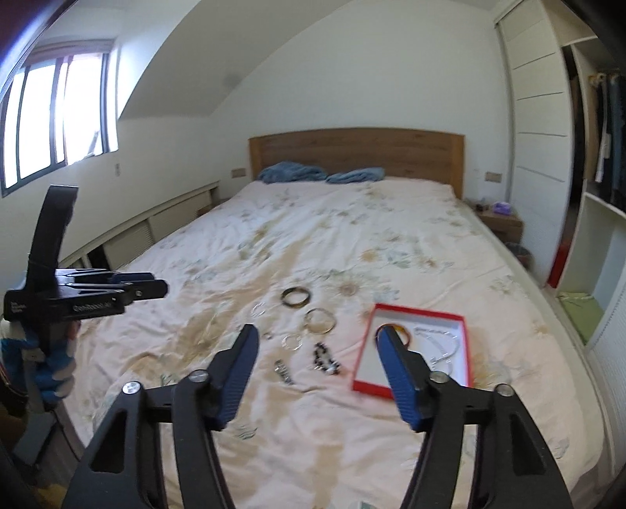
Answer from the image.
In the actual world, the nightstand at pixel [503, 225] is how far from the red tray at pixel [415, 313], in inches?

61.9

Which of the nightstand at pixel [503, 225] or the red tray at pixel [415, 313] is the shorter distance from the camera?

red tray

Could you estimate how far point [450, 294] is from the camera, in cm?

54.9

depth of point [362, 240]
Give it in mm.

883

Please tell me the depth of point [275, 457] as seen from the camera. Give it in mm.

257

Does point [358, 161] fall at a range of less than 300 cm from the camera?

Yes.

